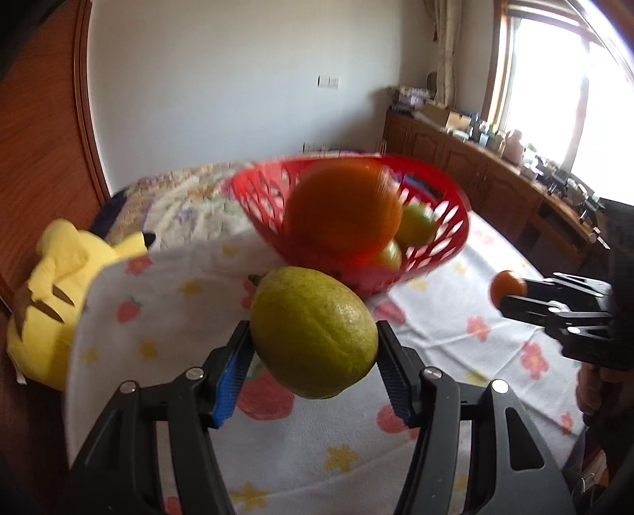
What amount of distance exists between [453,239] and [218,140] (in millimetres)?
1912

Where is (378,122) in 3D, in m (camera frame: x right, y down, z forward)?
(0.564, -1.268, 1.886)

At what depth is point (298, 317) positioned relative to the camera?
9.0 cm

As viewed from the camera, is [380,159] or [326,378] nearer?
[326,378]

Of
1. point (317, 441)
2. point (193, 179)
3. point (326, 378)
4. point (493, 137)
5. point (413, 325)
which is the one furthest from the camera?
point (493, 137)

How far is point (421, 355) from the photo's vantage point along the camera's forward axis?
198mm

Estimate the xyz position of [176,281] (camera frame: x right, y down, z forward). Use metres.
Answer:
(-0.157, 0.021, 0.242)

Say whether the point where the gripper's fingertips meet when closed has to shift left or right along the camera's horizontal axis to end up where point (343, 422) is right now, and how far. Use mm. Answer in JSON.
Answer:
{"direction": "right", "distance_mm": 21}

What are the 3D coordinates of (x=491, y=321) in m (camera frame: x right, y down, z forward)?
(0.207, 0.070, 0.226)

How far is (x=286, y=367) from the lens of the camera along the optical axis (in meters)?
0.09

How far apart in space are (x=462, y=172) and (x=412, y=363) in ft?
5.33

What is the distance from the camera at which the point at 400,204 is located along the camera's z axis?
147 mm

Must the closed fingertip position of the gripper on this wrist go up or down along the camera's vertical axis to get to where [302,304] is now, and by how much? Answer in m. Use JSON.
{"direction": "up", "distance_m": 0.019}

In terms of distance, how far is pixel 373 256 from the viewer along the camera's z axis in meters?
0.16

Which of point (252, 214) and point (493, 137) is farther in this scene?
point (493, 137)

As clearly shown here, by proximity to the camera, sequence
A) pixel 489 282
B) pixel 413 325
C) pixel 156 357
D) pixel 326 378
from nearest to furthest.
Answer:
pixel 326 378 < pixel 156 357 < pixel 413 325 < pixel 489 282

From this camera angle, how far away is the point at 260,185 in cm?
25.5

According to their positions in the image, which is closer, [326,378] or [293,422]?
[326,378]

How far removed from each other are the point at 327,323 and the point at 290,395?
115 millimetres

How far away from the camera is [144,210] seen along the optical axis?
760mm

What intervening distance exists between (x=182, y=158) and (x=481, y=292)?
2.04m

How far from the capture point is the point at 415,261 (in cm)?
23.6

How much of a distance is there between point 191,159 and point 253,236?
5.898 ft

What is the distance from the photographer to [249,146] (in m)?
1.74

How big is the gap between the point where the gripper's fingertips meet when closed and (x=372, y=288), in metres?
0.09

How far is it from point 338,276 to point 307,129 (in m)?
1.97

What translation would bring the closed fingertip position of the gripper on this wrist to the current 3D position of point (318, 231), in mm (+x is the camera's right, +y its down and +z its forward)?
(2, -53, 12)
